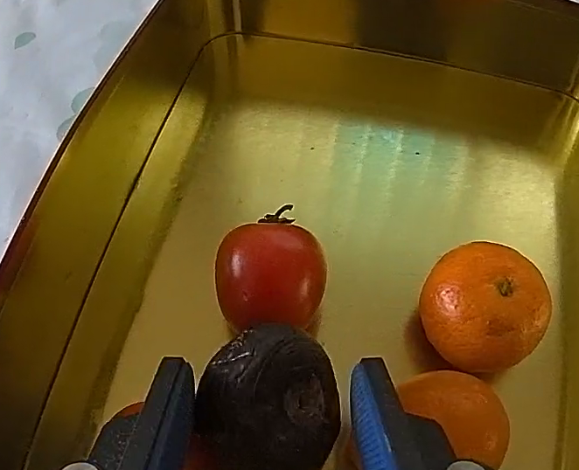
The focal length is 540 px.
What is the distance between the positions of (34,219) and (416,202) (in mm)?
125

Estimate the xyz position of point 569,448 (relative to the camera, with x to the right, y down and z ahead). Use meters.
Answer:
(0.086, 0.065, 0.140)

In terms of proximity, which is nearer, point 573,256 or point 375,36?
point 573,256

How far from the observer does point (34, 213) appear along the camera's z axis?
126mm

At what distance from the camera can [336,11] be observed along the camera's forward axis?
0.687 feet

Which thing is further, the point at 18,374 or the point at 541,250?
the point at 541,250

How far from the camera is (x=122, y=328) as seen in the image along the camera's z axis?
6.39 inches

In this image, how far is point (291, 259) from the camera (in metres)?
0.144

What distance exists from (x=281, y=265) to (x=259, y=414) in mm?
44

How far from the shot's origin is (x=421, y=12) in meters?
0.200

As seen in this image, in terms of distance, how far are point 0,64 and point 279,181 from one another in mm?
161

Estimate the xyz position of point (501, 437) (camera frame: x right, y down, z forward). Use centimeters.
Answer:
(5.3, 5.0, 12.1)

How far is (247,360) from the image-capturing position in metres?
0.116

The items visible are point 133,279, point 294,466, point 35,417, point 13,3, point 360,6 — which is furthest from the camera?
point 13,3

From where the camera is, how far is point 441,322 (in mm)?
141

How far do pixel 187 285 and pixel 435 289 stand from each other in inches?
3.04

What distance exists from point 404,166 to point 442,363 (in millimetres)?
75

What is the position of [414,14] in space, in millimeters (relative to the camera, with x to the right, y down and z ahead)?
(51, -89, 201)

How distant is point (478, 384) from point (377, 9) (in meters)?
0.152

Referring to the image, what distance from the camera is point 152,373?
0.155 metres

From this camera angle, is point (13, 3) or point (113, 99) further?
point (13, 3)

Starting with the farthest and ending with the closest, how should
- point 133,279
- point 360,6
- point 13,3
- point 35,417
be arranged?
point 13,3
point 360,6
point 133,279
point 35,417

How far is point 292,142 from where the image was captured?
0.656 feet
